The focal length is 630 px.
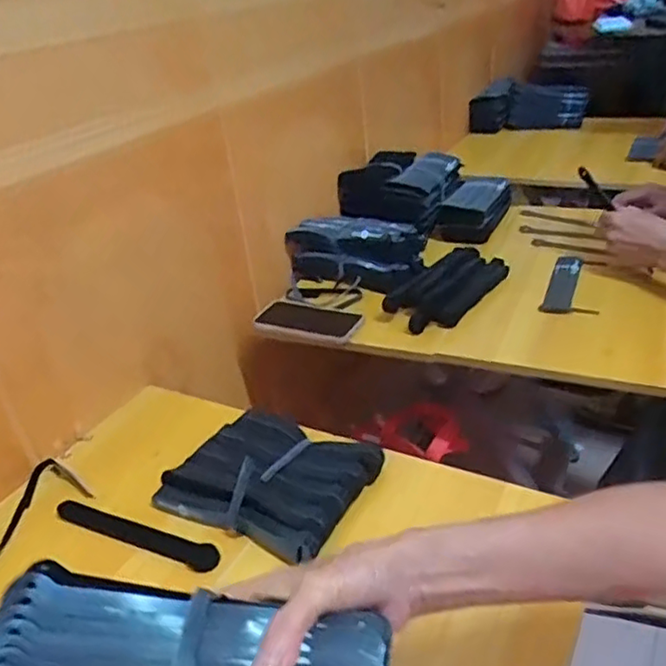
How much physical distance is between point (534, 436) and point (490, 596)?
1.078 meters

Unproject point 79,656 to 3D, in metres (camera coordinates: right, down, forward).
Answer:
(-0.129, 0.164, 0.317)

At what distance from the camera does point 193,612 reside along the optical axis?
342 mm

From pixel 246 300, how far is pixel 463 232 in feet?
1.505

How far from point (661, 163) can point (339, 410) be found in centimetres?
97.7

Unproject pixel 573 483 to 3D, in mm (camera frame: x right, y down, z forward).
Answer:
(540, 337, 1407)

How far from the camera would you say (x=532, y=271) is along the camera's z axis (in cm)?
106.8

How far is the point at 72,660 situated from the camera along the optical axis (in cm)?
31.5

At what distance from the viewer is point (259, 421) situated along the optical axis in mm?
743

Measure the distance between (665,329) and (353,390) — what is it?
2.508ft

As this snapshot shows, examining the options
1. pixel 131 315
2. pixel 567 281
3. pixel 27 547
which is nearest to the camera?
pixel 27 547

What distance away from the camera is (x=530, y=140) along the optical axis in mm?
1854

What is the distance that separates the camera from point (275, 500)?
0.626 m

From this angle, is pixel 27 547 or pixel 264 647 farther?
pixel 27 547

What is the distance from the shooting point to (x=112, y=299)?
878mm

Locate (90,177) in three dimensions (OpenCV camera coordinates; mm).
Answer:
(-320, -205, 826)

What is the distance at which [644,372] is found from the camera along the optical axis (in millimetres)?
954

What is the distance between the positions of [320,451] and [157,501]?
0.180 m

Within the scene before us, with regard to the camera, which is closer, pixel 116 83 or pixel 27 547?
pixel 27 547

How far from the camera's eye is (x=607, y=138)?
181.9 centimetres

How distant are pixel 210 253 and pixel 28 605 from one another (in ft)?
2.365

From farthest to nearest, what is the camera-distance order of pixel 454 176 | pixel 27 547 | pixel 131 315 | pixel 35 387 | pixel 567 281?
pixel 454 176 > pixel 567 281 > pixel 131 315 > pixel 35 387 > pixel 27 547

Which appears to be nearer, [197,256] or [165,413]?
[165,413]
